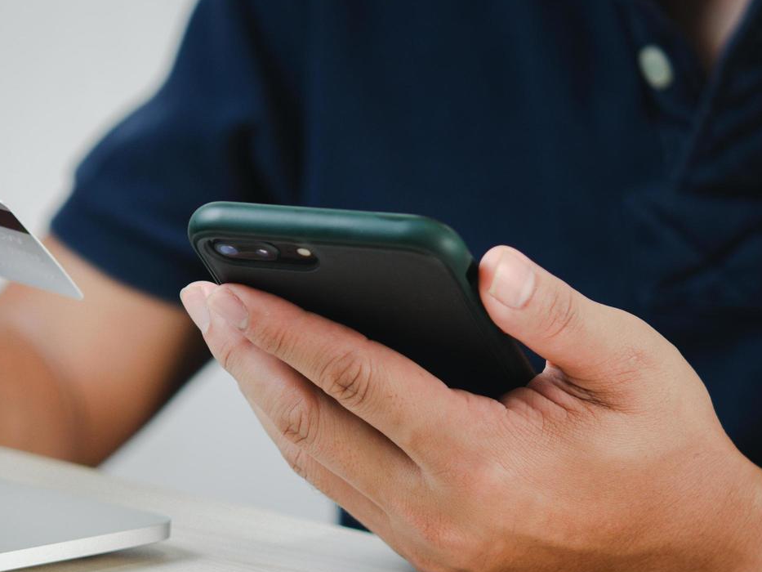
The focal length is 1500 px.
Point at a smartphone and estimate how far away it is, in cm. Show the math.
Position in the image: (368, 282)
Edges: (199, 210), (532, 372)
Size in the image = √((532 − 199)² + (372 − 210)²) = 370 px
Physical size ≈ 9.1 cm
Distance from the camera = focal length × physical size / size in the image = 1500 × 9.1 / 370 = 36.9 cm
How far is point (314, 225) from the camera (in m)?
0.352
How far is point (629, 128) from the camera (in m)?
0.630
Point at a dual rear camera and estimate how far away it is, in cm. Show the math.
Position in the image: (265, 252)
Edges: (210, 247), (315, 258)
Size in the image = √((315 − 210)² + (258 − 247)²) = 106 px
Physical size ≈ 2.6 cm
Distance from the camera = focal length × physical size / size in the image = 1500 × 2.6 / 106 = 36.8 cm
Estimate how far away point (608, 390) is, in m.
0.386
